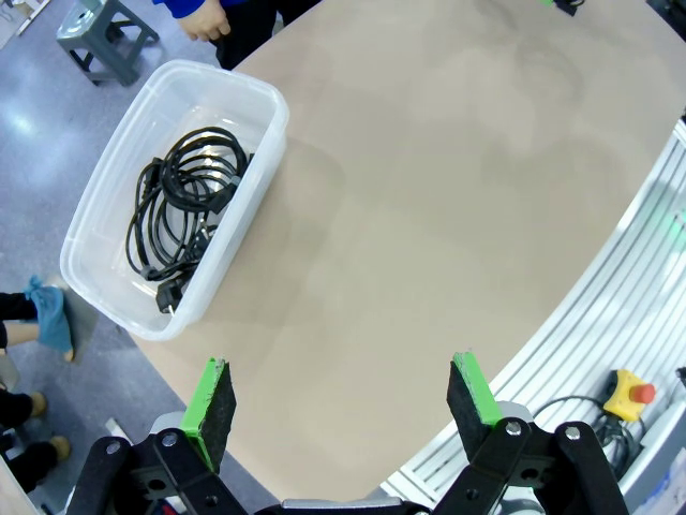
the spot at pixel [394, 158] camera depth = 20.5 in
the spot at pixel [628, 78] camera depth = 20.0 in
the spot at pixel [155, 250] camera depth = 19.6 in
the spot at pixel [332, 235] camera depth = 20.2 in
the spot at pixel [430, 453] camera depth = 24.1 in
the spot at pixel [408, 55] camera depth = 21.1 in
